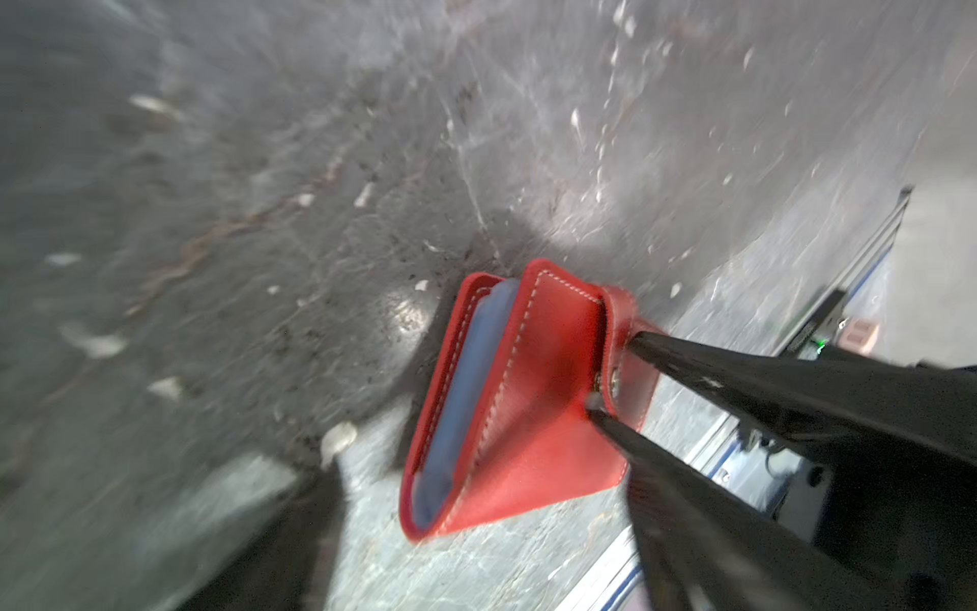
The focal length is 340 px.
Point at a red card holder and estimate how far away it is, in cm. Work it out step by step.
Pixel: (537, 459)
Edges: (501, 518), (576, 278)
Size in pixels = √((576 − 501)² + (518 − 278)²) = 251 px
Physical size ≈ 7.0 cm
Depth = focal length × physical size ÷ size in pixels = 340 × 7.0 ÷ 251 = 9.5 cm
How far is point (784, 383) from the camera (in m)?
0.10
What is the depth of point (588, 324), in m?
0.11
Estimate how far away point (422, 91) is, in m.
0.08
